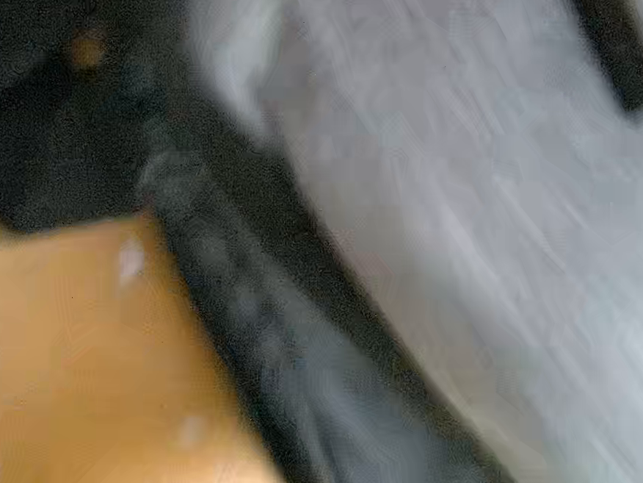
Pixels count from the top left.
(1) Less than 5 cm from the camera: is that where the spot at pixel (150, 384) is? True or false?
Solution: False
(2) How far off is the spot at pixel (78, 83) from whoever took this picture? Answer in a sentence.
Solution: The estimated depth of the spot at pixel (78, 83) from the camera is 9.5 cm.
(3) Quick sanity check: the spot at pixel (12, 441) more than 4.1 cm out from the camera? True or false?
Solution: True
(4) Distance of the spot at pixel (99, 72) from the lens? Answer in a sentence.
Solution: The spot at pixel (99, 72) is at a depth of 9.7 cm.
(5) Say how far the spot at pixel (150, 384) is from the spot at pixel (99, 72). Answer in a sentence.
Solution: The direct distance between the spot at pixel (150, 384) and the spot at pixel (99, 72) works out to 6.2 cm.
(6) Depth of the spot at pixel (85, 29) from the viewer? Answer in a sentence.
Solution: The camera is separated from the spot at pixel (85, 29) by 9.5 cm.
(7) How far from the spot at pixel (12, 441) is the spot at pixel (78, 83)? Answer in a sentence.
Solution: The straight-line distance between the spot at pixel (78, 83) and the spot at pixel (12, 441) is 6.9 cm.
